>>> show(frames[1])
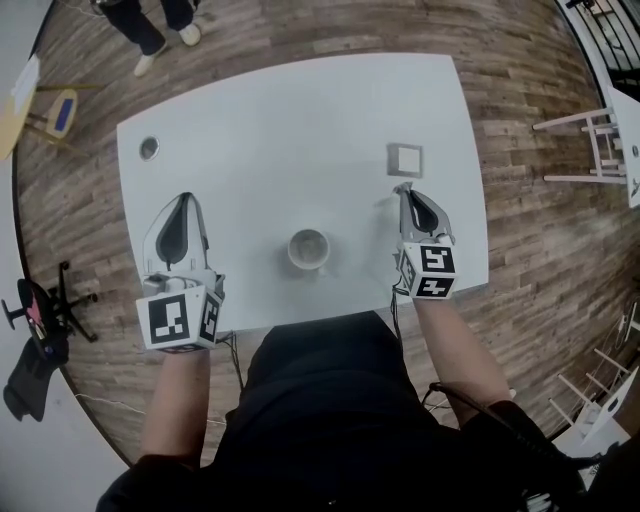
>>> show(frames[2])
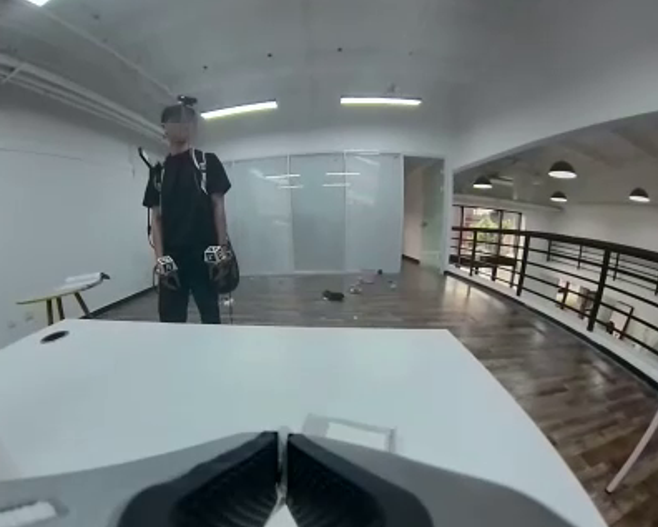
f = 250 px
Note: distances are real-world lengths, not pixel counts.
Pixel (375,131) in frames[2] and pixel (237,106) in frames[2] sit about 224 cm from each other.
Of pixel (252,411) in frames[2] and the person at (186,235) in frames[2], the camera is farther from the person at (186,235) in frames[2].
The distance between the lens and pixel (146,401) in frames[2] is 19 cm.
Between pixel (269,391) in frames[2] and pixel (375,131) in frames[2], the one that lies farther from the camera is pixel (375,131) in frames[2].
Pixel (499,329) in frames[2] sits 211 cm from the camera.
